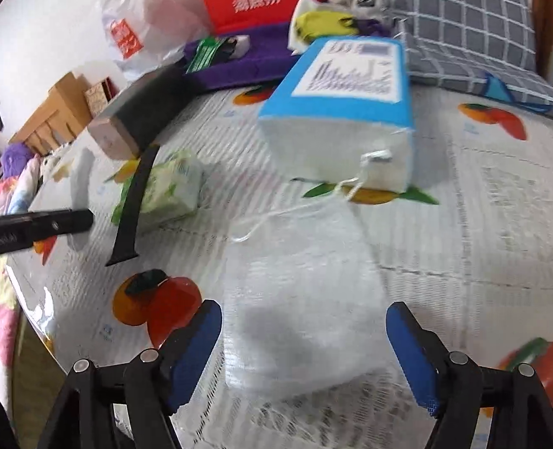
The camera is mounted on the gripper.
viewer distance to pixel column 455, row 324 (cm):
10.2
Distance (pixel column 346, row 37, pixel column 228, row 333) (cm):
26.4
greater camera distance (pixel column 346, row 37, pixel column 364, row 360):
pixel column 346, row 37
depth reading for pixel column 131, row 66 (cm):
45.8
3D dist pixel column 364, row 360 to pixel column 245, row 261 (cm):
8.8
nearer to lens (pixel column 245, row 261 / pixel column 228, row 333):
pixel column 228, row 333
